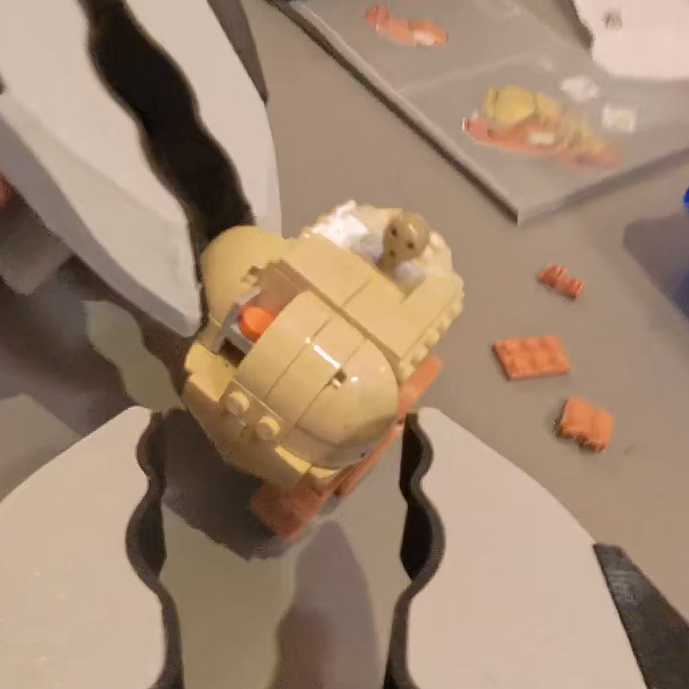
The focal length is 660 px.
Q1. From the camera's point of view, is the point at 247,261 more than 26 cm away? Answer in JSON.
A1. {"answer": false}

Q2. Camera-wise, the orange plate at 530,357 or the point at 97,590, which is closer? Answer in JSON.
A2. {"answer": "point at 97,590"}

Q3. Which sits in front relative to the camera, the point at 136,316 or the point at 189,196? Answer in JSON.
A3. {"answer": "point at 189,196"}

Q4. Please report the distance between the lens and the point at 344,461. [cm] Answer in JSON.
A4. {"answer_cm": 13}

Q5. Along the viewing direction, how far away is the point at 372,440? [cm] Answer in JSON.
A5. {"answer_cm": 13}

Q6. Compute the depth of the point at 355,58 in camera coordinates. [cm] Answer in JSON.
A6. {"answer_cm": 36}

